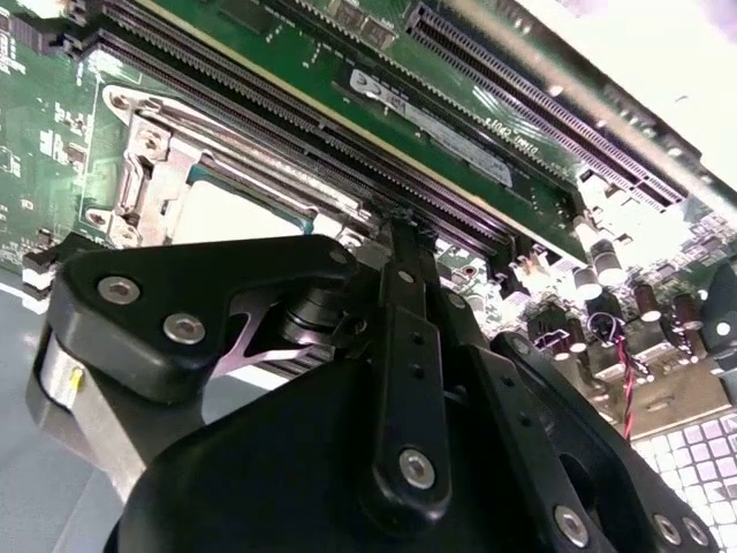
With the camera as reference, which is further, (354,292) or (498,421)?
(354,292)

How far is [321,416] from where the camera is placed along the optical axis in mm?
72

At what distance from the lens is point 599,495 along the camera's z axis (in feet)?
0.287

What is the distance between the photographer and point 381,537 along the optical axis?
0.059 meters

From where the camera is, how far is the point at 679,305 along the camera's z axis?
162mm

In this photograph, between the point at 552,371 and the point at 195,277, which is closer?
the point at 195,277

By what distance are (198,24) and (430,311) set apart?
82mm

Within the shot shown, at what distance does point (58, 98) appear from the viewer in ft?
0.443

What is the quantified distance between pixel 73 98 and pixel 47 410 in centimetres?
10.0

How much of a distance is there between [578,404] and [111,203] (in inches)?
6.40

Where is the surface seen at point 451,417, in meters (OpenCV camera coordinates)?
(0.016, 0.027, 0.086)

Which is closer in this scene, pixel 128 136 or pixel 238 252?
pixel 238 252

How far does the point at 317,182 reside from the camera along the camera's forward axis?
144mm

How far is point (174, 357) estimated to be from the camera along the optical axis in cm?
6.8

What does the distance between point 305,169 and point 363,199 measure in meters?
0.020

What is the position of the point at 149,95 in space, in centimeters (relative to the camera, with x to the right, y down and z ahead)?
(-6.2, -5.1, 12.9)

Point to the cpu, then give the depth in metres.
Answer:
(235, 213), 0.151 metres

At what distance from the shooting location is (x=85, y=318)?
6.7 cm
